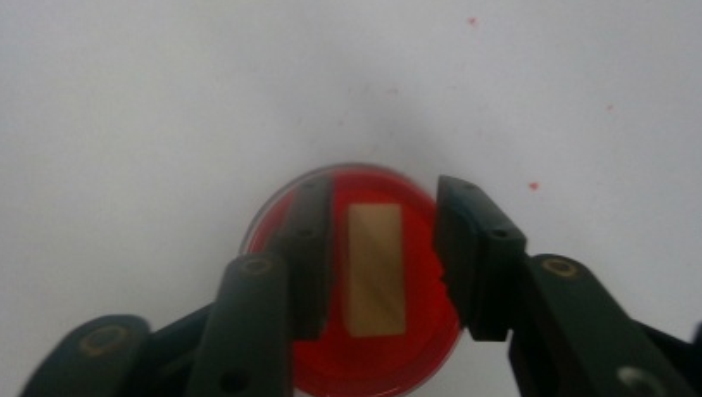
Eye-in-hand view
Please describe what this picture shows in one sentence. The dark jaws of a gripper are positioned over a round red dish containing a tan rectangular block, which rests on a pale surface.
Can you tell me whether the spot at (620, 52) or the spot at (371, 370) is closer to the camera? The spot at (371, 370)
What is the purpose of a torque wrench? A torque wrench is used to tighten a fastener to a specified torque.
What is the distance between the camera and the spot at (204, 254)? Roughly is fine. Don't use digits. One hundred thirty-two millimetres
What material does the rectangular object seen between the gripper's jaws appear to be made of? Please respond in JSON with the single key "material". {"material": "wood"}
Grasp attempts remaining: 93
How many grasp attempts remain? There are 93 grasp attempts remaining.
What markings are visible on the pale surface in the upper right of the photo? A few small reddish specks
